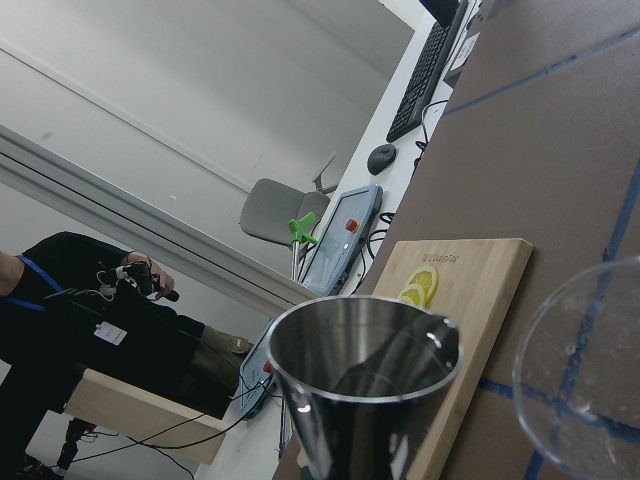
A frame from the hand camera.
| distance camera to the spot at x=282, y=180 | 8.8 feet |
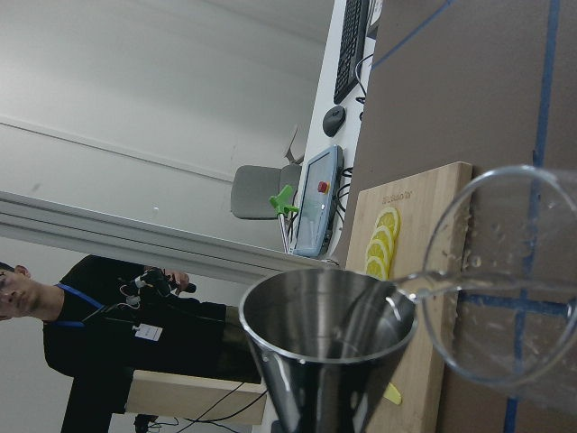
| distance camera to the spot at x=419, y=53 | 2.0 feet |
